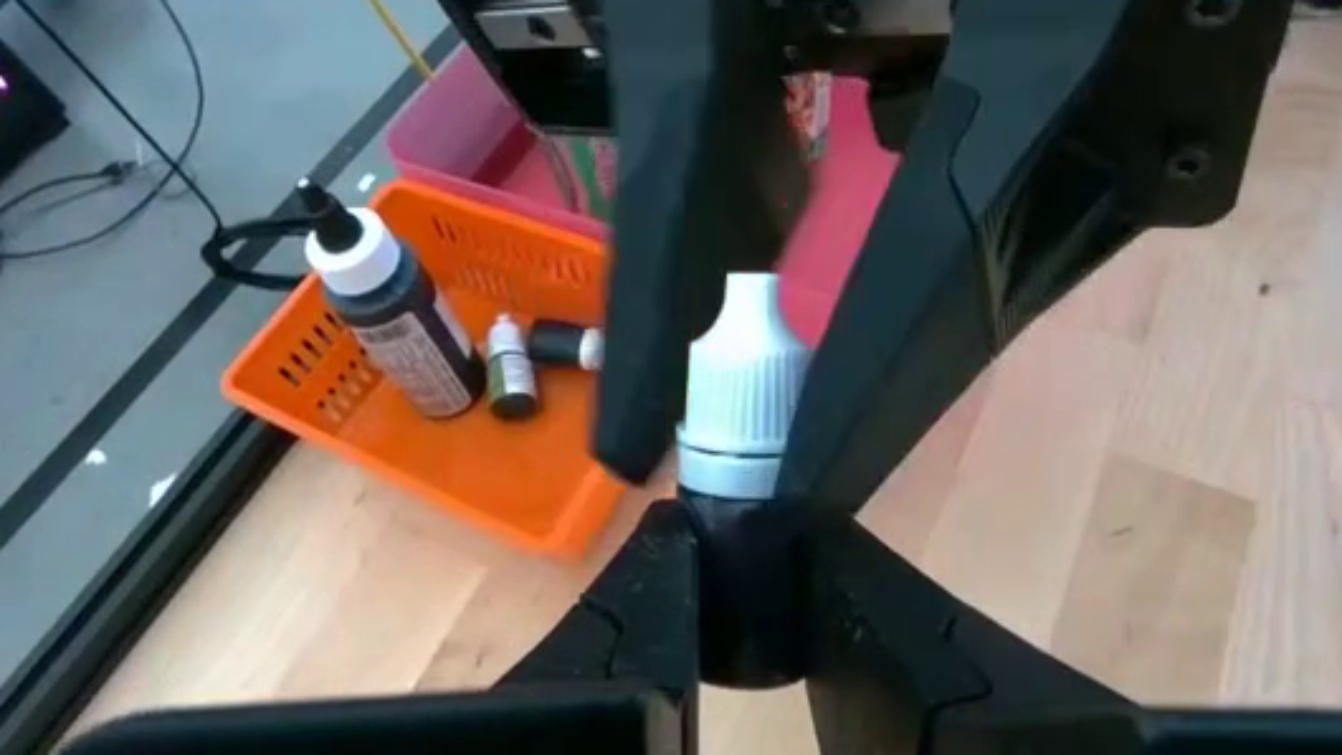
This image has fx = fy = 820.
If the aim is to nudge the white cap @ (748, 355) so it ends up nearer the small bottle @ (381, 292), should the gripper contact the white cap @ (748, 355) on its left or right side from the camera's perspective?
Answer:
right
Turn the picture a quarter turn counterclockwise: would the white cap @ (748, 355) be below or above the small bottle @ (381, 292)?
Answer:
above
